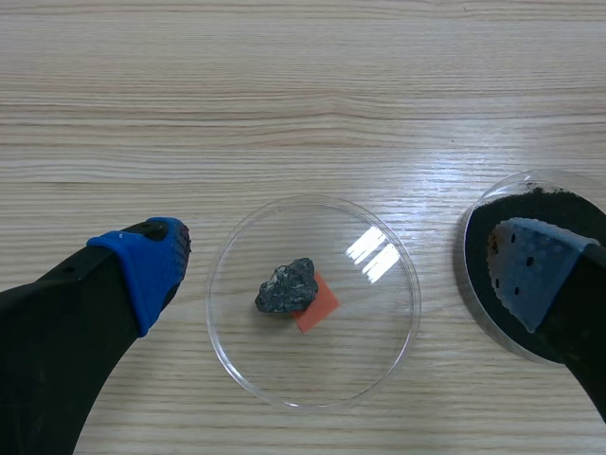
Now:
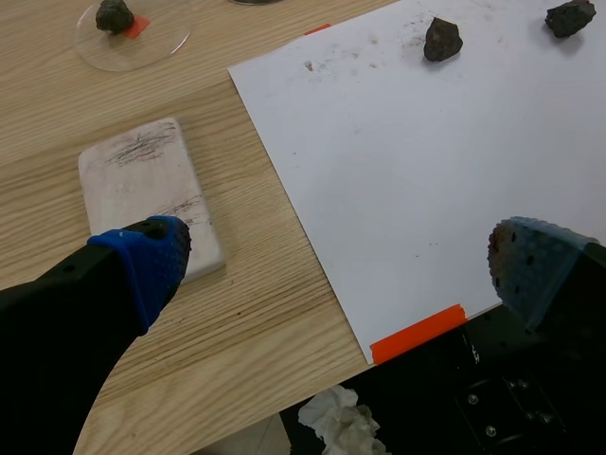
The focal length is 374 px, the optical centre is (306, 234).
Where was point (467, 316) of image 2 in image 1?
out of view
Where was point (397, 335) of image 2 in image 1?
out of view
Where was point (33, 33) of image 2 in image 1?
hidden
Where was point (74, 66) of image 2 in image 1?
[186, 346]
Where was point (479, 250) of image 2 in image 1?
out of view
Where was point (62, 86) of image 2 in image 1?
[158, 383]
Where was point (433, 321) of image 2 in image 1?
out of view
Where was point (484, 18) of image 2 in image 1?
out of view
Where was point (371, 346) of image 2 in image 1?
out of view
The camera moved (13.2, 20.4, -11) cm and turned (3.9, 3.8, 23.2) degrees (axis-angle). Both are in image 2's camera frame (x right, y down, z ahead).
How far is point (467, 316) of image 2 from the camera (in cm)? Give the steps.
In image 1: out of view, so can't triangulate
Estimated depth ≈ 18.6 cm
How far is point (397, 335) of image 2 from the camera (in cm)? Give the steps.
In image 1: out of view, so can't triangulate
Estimated depth ≈ 18.4 cm
